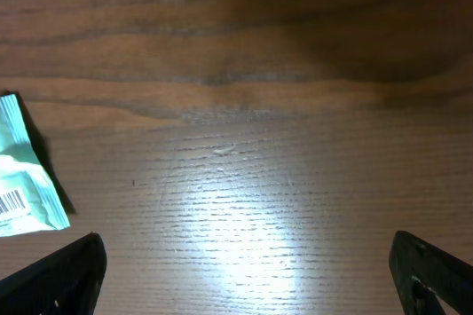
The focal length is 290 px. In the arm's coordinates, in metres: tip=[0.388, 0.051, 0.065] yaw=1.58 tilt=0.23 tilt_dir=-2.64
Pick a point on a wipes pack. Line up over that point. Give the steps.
Wipes pack: pixel (11, 204)
Where the gripper would land: (257, 184)
Gap right in the image: about -0.149 m
Gap up in the image: about -0.015 m
Image right, in the arm's axes = (cos(yaw), sin(yaw)) = (cos(1.58), sin(1.58)) = (-0.009, 1.000)
Image up, in the arm's axes = (-sin(yaw), cos(yaw)) = (-1.000, -0.009)
Move = gap right * image right + gap up * image up = -0.149 * (-0.009, 1.000) + (-0.015) * (-1.000, -0.009) = (0.016, -0.149) m
Goal = tip + move = (0.388, 0.051) + (0.016, -0.149) = (0.404, -0.098) m
Length of the move = sqrt(0.016^2 + (-0.149)^2) = 0.150 m
Lined up before moving (within 0.02 m)? 0.150 >= 0.02, so no
